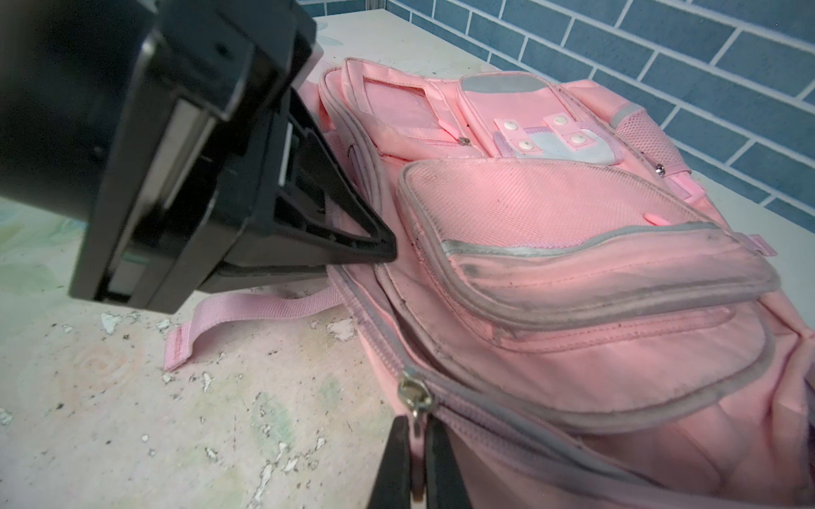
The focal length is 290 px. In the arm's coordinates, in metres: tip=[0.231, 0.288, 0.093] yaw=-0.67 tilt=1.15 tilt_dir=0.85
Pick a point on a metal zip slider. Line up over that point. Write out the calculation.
Metal zip slider: at (414, 393)
Where the gripper would land: (411, 430)
Error right in the image ≈ -0.001 m
Error up in the image ≈ 0.007 m
Image right, in the arm's axes = (cos(yaw), sin(yaw)) = (cos(-0.67), sin(-0.67)) = (0.784, -0.621)
Image up, in the arm's axes = (-sin(yaw), cos(yaw)) = (0.621, 0.784)
Move = error right × image right + error up × image up = -0.001 × (0.784, -0.621) + 0.007 × (0.621, 0.784) = (0.004, 0.006) m
New position = tip + move = (0.231, 0.288) + (0.004, 0.006) = (0.235, 0.294) m
Length of the move = √(0.004² + 0.006²) = 0.007 m
Already lined up (within 0.02 m)? 0.007 < 0.02, so yes
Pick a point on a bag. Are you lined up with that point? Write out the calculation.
Bag: at (592, 329)
Where the gripper would land: (411, 430)
Error right in the image ≈ 0.081 m
Error up in the image ≈ 0.040 m
Image right, in the arm's axes = (cos(yaw), sin(yaw)) = (cos(-0.67), sin(-0.67)) = (0.784, -0.621)
Image up, in the arm's axes = (-sin(yaw), cos(yaw)) = (0.621, 0.784)
Move = error right × image right + error up × image up = 0.081 × (0.784, -0.621) + 0.040 × (0.621, 0.784) = (0.088, -0.019) m
New position = tip + move = (0.231, 0.288) + (0.088, -0.019) = (0.319, 0.269) m
Length of the move = √(0.088² + (-0.019)²) = 0.090 m
Lined up (within 0.02 m)? 0.090 ≥ 0.02, so no
